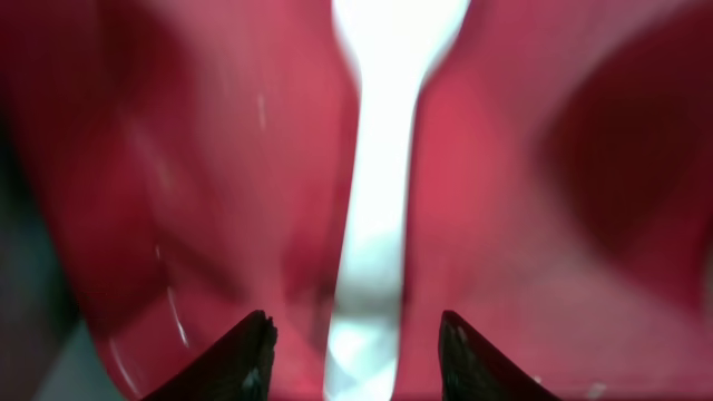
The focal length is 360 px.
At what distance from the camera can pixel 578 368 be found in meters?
0.116

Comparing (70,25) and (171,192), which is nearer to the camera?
(70,25)

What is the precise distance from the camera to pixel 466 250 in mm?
102

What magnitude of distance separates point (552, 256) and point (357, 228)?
0.056 metres

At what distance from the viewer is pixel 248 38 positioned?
0.265 feet

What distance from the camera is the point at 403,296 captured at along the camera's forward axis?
10.8 centimetres

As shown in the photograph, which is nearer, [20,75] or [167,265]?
[20,75]

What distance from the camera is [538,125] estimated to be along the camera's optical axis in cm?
8.9

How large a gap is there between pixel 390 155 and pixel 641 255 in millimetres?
77

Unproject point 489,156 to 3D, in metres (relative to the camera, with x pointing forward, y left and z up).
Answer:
(0.092, -0.034, 0.012)

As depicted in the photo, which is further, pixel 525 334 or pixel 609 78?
pixel 525 334

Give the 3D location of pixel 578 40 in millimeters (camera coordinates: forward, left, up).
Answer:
(80, -50, 36)

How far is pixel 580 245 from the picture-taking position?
0.100m

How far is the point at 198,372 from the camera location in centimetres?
6.2

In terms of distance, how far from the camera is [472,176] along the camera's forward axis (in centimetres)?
9.5

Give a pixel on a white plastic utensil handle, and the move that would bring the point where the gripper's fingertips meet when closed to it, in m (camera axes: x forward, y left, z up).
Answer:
[383, 167], offset (-0.003, -0.008, 0.042)

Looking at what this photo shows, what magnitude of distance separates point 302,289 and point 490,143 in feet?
0.217

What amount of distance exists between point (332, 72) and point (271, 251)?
51mm
